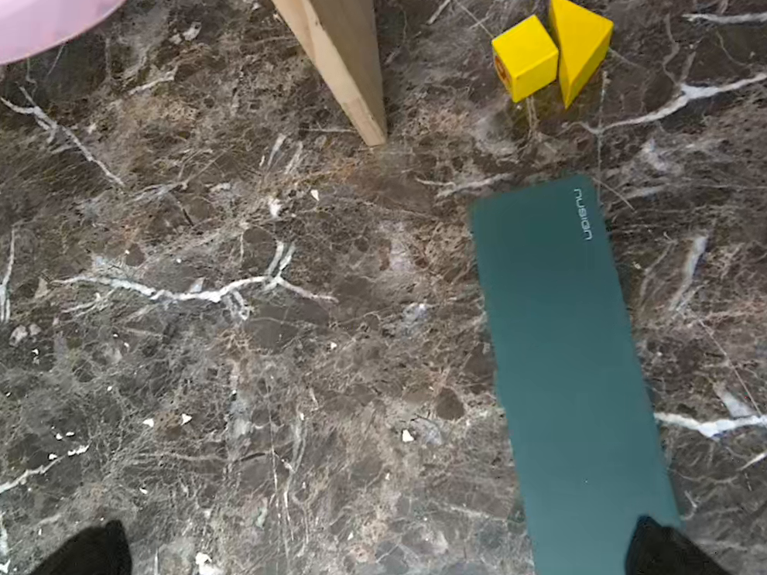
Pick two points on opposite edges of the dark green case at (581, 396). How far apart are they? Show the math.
Actual size ≈ 6.8 cm
Edge pixels: (505, 413), (643, 383)
Size in the image = √((643 − 505)² + (413 − 383)²) = 141 px
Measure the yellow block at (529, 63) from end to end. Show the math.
Actual size ≈ 3.8 cm
Edge pixels: (509, 29), (543, 87)
Size in the image = √((543 − 509)² + (87 − 29)²) = 67 px
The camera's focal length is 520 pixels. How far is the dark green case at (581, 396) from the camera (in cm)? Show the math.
Depth = focal length × actual size / size in the image = 520 × 6.8 / 141 = 25.1 cm
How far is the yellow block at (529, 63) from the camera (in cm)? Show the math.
Depth = focal length × actual size / size in the image = 520 × 3.8 / 67 = 29.5 cm
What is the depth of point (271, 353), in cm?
33.7
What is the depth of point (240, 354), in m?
0.34
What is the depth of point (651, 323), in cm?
28.2
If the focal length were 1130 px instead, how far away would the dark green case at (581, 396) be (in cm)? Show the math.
Depth = focal length × actual size / size in the image = 1130 × 6.8 / 141 = 54.5 cm
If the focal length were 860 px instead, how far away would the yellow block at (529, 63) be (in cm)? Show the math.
Depth = focal length × actual size / size in the image = 860 × 3.8 / 67 = 48.8 cm
